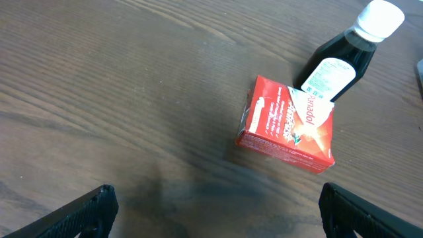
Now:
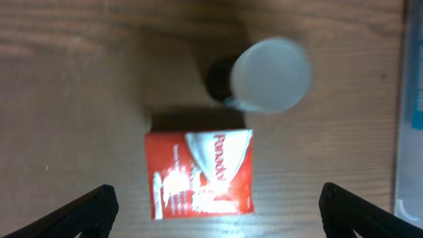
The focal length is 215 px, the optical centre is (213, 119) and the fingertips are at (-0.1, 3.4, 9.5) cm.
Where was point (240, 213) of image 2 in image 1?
[322, 159]
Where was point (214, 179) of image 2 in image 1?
[304, 120]
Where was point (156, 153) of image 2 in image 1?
[264, 86]
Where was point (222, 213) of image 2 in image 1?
[305, 153]
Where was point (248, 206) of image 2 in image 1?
[329, 156]
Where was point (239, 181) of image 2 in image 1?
[324, 131]
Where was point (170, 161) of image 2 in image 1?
[274, 94]
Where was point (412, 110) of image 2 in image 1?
out of view
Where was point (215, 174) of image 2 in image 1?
[305, 117]
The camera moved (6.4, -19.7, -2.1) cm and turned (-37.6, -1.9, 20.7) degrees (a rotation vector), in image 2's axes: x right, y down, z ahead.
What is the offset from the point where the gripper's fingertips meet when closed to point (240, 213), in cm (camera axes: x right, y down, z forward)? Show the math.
Match in image 1: (322, 159)
Lens distortion: small
Corrected for the turn = (322, 159) rotated by (37.6, 1.9, -20.7) degrees = (331, -43)
Disparity in y = -43 − 213 = -256 px
Pixels from centre = -43 − 119 = -162 px
Depth = (focal length × move down − pixels from centre × move ahead) ÷ disparity = (215 × (-19.7) − (-162) × (-2.1)) ÷ (-256) = (-4235.5 − 340.2) ÷ (-256) = -4575.7 ÷ (-256) = 17.9 cm
Right of the camera = (x − centre x) × depth ÷ focal length = (240 − 213) × 17.9 ÷ 215 = 2.2 cm
Down from the camera = (y − centre y) × depth ÷ focal length = (213 − 119) × 17.9 ÷ 215 = 7.8 cm
Offset = (right, down, depth) − fingertips = (2.2, 7.8, 17.9) − (-0.1, 3.4, 9.5) = (2.3, 4.4, 8.4) cm
If I closed now, would that point be between the fingertips? no
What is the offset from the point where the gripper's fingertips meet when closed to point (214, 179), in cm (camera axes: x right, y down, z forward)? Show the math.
Match in image 1: (304, 120)
Lens distortion: small
Corrected for the turn = (304, 120) rotated by (37.6, 1.9, -20.7) degrees = (305, -95)
Disparity in y = -95 − 179 = -274 px
Pixels from centre = -95 − 119 = -214 px
Depth = (focal length × move down − pixels from centre × move ahead) ÷ disparity = (215 × (-19.7) − (-214) × (-2.1)) ÷ (-274) = (-4235.5 − 449.4) ÷ (-274) = -4684.9 ÷ (-274) = 17.1 cm
Right of the camera = (x − centre x) × depth ÷ focal length = (214 − 213) × 17.1 ÷ 215 = 0.1 cm
Down from the camera = (y − centre y) × depth ÷ focal length = (179 − 119) × 17.1 ÷ 215 = 4.8 cm
Offset = (right, down, depth) − fingertips = (0.1, 4.8, 17.1) − (-0.1, 3.4, 9.5) = (0.2, 1.4, 7.6) cm
If I closed now, would that point be between the fingertips? no
